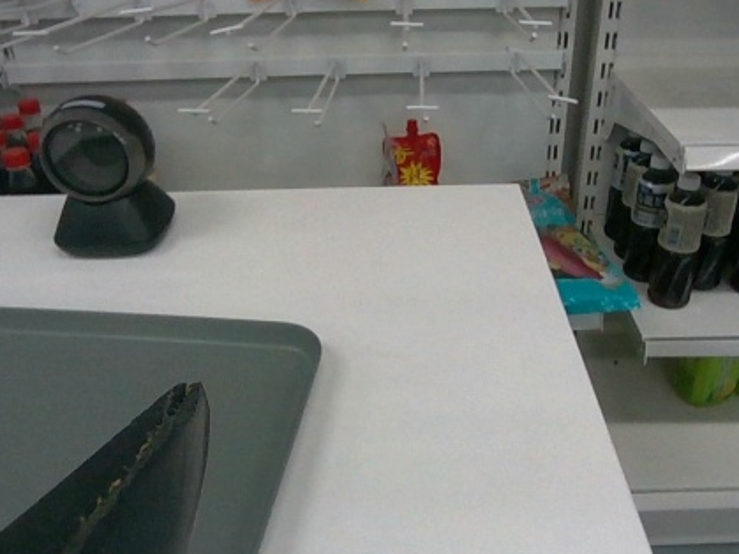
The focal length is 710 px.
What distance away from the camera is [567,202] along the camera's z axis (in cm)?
117.3

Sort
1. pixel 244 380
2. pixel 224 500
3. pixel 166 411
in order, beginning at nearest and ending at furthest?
pixel 166 411 → pixel 224 500 → pixel 244 380

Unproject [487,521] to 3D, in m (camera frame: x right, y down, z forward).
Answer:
(0.065, 0.133, 0.386)

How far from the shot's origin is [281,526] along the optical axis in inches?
15.29

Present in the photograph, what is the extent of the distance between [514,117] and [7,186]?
76.1 centimetres

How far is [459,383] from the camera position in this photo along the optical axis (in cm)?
47.9

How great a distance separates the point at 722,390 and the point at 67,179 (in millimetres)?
1063

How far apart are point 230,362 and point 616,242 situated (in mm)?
847

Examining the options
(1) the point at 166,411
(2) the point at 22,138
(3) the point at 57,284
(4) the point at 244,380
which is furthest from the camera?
(2) the point at 22,138

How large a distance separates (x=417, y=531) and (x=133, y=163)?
391 mm

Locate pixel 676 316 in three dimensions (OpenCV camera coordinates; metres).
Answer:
(0.454, 0.058, 1.012)

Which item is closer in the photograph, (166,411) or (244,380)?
(166,411)

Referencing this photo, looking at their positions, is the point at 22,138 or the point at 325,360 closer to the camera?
the point at 325,360

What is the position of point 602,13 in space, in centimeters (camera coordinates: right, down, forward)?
(36.6, -41.7, 106.2)

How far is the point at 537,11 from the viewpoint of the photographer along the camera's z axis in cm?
105.6

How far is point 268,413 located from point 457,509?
136 mm

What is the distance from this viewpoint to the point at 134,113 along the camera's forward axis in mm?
610

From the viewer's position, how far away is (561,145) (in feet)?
3.875

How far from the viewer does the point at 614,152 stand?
116.7 centimetres

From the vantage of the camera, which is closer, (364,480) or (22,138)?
(364,480)

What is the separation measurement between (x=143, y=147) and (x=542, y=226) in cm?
64.3

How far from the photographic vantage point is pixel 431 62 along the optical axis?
1093 millimetres

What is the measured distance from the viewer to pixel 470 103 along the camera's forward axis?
1.140 meters
